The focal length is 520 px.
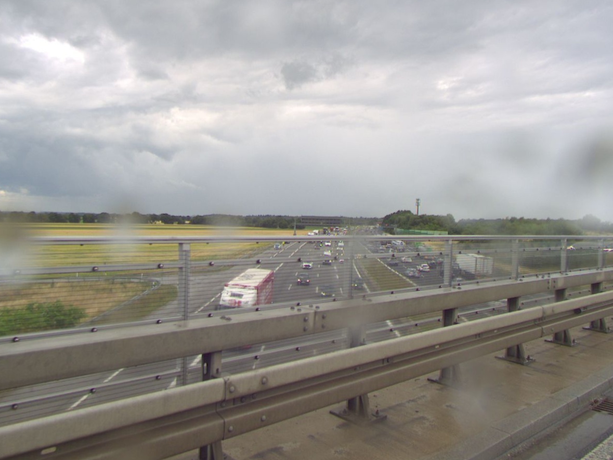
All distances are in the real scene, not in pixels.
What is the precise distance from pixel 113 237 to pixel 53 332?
128ft

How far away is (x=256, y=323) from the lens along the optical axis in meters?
39.0

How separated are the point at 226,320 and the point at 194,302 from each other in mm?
18646

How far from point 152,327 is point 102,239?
39235 millimetres

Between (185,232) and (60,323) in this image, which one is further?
(60,323)

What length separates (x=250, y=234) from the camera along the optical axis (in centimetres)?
433

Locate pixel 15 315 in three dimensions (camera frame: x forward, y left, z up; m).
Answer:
(35.73, 21.25, -6.00)

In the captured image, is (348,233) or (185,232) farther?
(348,233)

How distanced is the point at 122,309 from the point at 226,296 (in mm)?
18069

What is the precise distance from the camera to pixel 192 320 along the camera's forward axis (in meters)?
44.1

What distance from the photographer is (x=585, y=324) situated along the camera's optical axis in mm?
7617

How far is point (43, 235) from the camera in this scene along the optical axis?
3.12 metres

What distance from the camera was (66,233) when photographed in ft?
10.6

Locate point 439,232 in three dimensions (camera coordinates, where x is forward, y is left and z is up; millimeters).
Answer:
(6451, -1581, -25)

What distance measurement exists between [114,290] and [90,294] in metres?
3.78

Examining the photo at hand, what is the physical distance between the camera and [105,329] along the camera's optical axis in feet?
130

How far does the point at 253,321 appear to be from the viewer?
3714 centimetres

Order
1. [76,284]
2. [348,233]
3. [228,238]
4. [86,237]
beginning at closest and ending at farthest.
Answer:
1. [86,237]
2. [228,238]
3. [348,233]
4. [76,284]

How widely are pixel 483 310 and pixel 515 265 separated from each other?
3.79 feet

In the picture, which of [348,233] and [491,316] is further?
[491,316]

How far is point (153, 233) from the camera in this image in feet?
12.0

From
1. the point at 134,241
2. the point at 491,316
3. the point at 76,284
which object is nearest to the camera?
the point at 134,241

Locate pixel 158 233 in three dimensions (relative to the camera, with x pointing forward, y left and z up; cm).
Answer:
(379, 112, -2)
